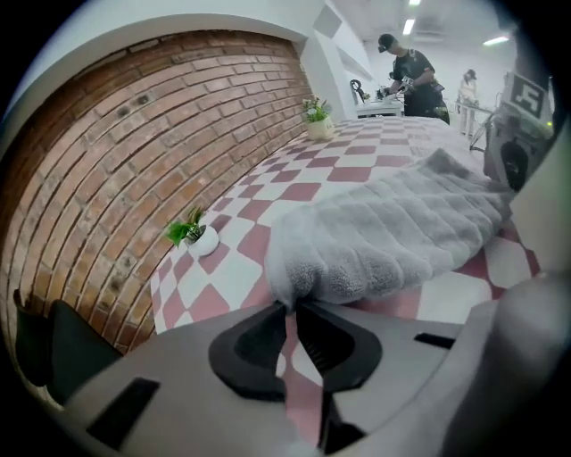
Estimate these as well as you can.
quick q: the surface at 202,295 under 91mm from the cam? no
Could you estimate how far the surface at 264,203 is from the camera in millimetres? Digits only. 301
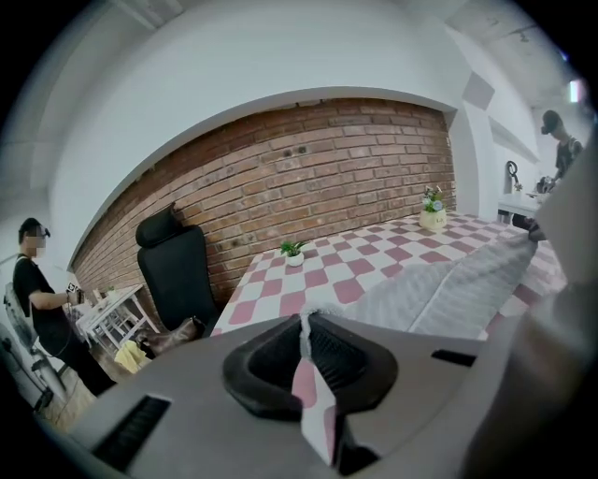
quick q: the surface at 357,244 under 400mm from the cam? no
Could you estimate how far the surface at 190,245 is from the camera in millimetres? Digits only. 583
